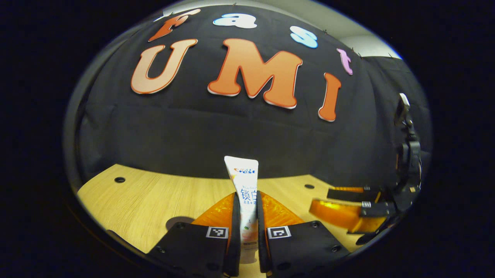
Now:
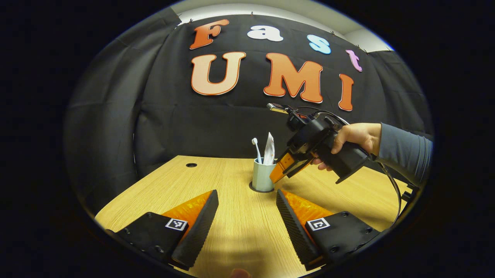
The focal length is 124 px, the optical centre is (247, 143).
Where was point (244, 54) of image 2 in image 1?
[196, 41]
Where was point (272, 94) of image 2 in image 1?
[219, 92]
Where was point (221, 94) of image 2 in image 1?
[155, 93]
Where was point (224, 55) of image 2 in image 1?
[173, 44]
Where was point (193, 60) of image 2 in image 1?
[143, 53]
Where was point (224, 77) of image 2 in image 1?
[163, 71]
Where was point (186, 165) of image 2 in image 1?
[115, 179]
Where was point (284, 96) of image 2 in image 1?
[238, 95]
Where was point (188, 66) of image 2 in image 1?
[137, 60]
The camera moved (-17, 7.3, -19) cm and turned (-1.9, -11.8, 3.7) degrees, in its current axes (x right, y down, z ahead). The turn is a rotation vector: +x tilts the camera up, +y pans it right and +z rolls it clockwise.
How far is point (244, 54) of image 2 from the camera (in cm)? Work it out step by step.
Match in image 1: (196, 41)
Lens distortion: too large to triangulate
Estimated depth ≈ 54.7 cm
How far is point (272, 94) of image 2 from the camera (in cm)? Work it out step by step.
Match in image 1: (219, 92)
Lens distortion: too large to triangulate
Estimated depth ≈ 63.1 cm
